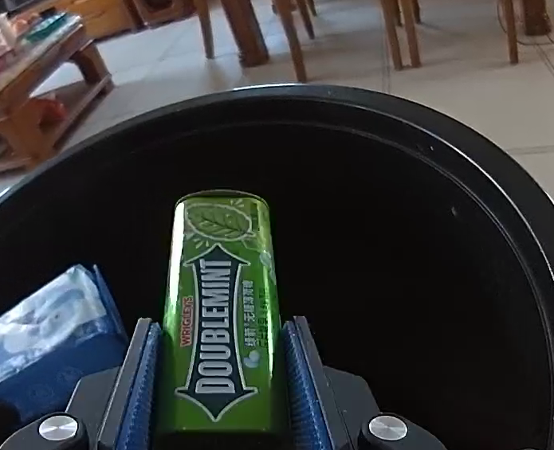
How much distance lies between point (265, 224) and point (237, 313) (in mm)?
29

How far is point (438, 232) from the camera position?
0.195 meters

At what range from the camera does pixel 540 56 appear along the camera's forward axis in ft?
5.620

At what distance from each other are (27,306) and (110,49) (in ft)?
11.668

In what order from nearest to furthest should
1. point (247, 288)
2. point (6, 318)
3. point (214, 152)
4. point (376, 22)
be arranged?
point (247, 288) → point (6, 318) → point (214, 152) → point (376, 22)

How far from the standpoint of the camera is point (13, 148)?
206.8 cm

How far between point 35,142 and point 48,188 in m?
2.140

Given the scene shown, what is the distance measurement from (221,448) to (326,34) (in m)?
2.479

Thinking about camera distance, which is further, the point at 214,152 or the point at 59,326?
the point at 214,152

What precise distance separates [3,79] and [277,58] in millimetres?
1295

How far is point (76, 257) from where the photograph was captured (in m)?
0.267

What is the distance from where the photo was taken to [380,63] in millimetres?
1968

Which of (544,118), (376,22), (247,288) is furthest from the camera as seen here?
(376,22)

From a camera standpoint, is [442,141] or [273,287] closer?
[273,287]

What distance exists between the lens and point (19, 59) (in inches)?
81.16

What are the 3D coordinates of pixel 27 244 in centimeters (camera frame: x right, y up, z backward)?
(-13.9, -1.1, -25.1)

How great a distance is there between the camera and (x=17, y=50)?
2.148 meters

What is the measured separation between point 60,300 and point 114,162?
0.118m

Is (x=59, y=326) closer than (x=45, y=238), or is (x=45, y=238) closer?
(x=59, y=326)

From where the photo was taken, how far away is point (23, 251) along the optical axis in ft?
0.820

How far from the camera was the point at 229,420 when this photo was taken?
0.103 m

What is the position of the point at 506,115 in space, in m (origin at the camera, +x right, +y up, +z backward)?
(0.770, 0.354, -1.488)

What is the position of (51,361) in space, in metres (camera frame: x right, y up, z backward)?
(-0.074, -0.046, -0.147)
